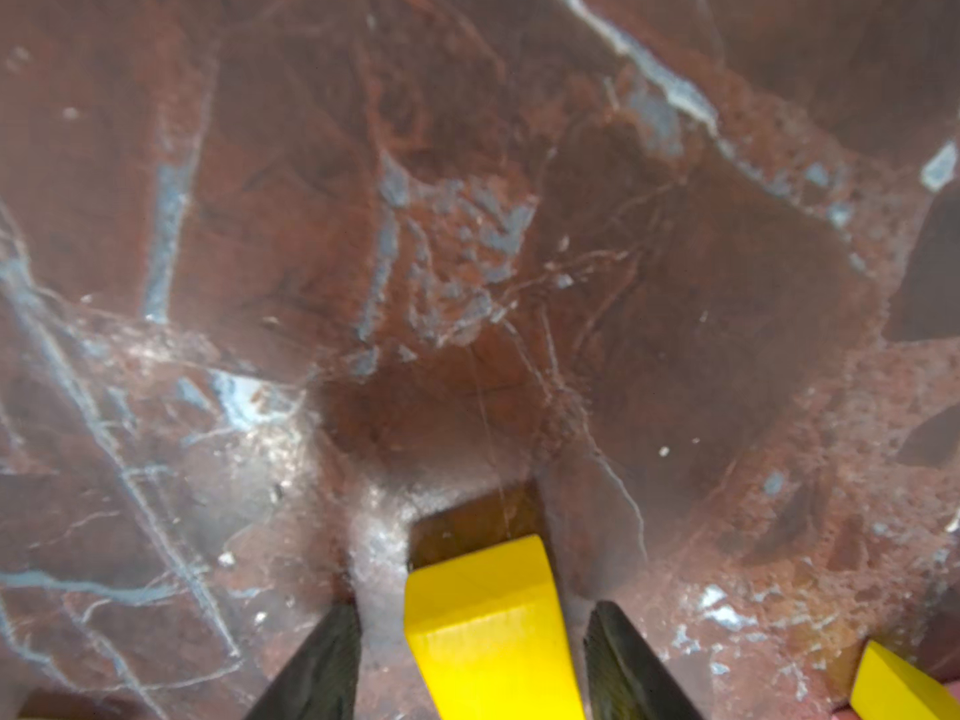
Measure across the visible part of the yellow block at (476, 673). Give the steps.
Real span: about 2.8 cm
Edge pixels: (427, 685), (569, 653)
Apparent span = sqrt((569 - 427)^2 + (685 - 653)^2) = 146 px
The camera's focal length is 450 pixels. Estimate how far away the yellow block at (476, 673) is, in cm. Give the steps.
Depth = focal length * real span / apparent span = 450 * 2.8 / 146 = 8.6 cm
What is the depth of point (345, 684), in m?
0.087
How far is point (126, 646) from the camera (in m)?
0.093
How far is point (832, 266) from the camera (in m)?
0.078
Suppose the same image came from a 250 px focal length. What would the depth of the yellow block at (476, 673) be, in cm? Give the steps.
Depth = focal length * real span / apparent span = 250 * 2.8 / 146 = 4.8 cm
